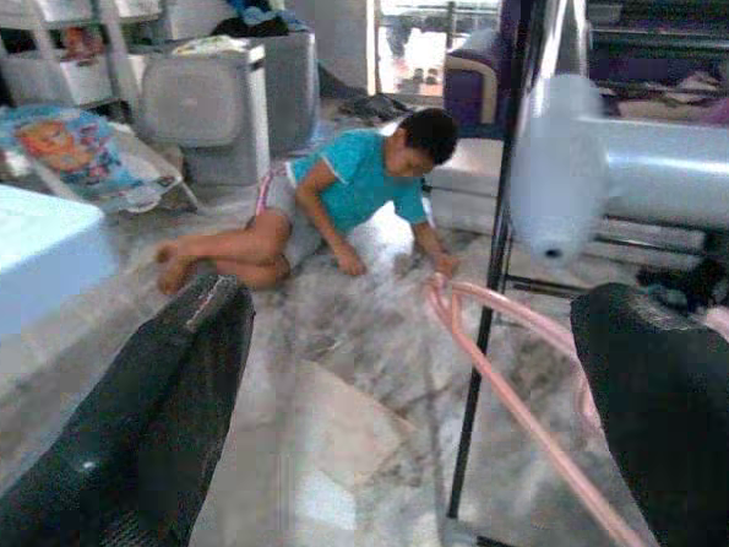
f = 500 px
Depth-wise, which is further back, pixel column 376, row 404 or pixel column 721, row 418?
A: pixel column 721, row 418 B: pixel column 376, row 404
B
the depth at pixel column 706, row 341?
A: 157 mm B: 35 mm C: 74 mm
C
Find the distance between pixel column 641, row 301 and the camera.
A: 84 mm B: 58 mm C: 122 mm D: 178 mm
A
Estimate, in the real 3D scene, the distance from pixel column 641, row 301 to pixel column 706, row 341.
12 mm
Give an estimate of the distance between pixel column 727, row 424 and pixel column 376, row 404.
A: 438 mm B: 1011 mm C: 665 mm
B
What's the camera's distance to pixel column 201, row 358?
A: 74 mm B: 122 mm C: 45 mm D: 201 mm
A
